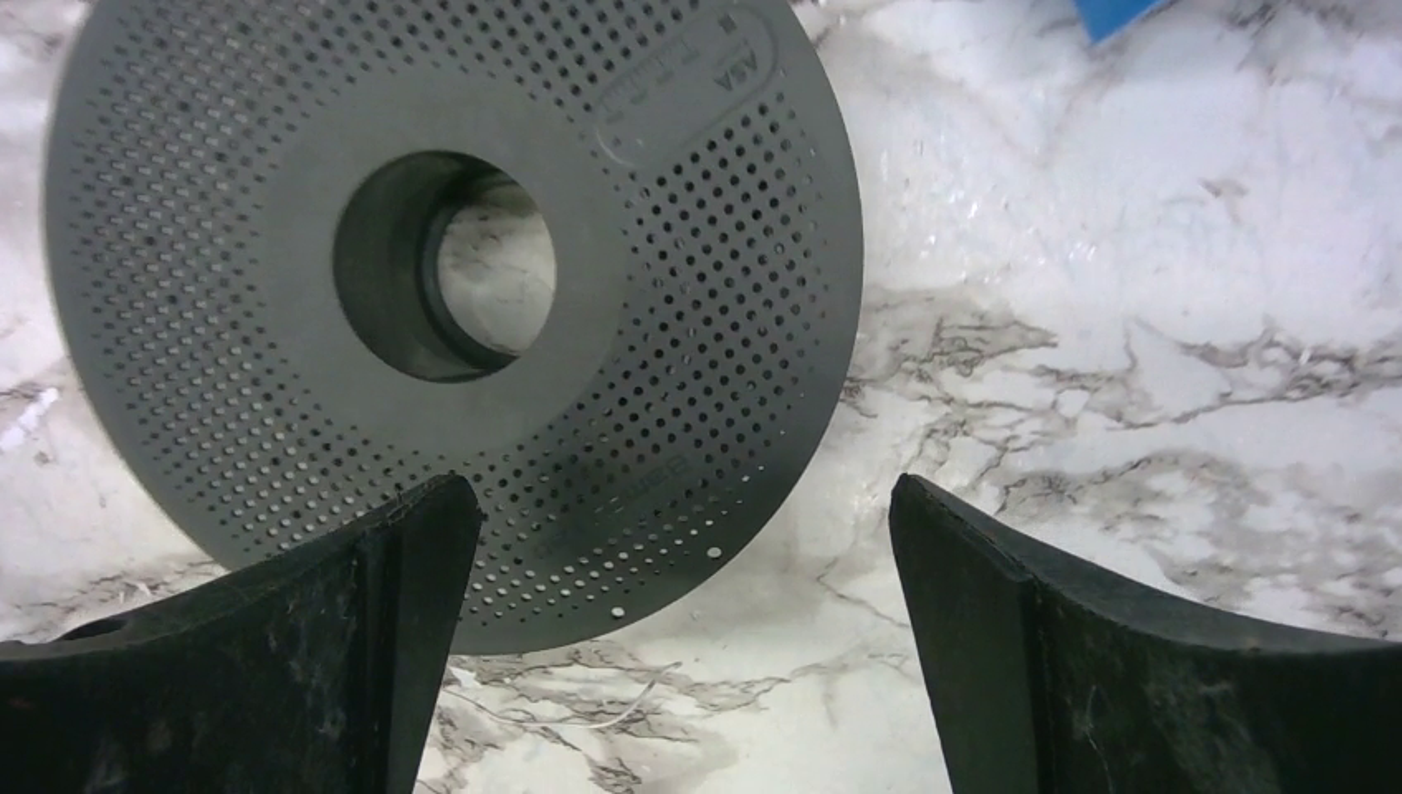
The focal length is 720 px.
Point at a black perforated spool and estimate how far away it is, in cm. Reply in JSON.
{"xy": [650, 108], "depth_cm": 16.0}
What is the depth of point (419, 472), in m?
0.179
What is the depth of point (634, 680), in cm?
25.7
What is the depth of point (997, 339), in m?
0.231
